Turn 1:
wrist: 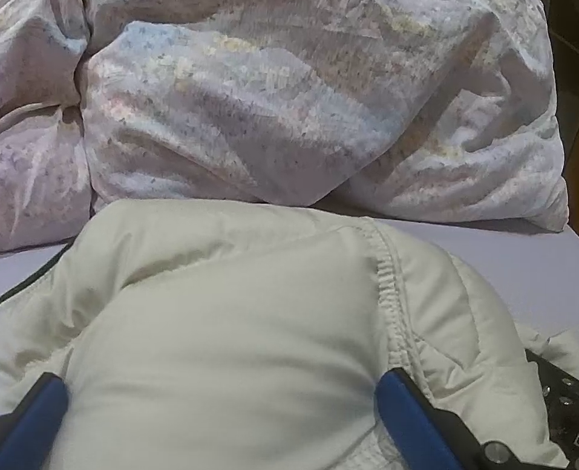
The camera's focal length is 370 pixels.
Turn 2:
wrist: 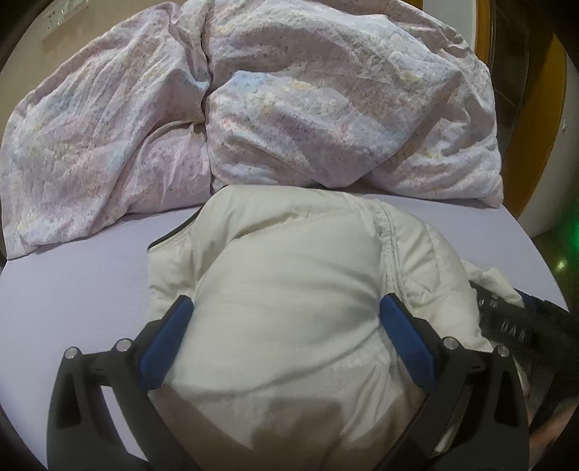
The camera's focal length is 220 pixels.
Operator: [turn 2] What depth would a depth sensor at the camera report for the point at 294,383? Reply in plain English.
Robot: Depth: 8.2 centimetres.
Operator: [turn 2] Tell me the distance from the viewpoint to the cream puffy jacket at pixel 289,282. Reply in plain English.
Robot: Maybe 10.0 centimetres.
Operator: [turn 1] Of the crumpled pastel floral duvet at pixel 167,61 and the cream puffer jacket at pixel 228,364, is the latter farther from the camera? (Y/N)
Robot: N
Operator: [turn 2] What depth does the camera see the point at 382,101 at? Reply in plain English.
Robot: Looks like 22.1 centimetres.
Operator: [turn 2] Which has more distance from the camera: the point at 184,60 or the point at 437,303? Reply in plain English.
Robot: The point at 184,60, it's more distant.
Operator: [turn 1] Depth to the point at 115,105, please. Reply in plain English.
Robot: Estimated at 24.0 centimetres.
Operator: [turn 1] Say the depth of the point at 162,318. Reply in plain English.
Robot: The depth is 10.1 centimetres.
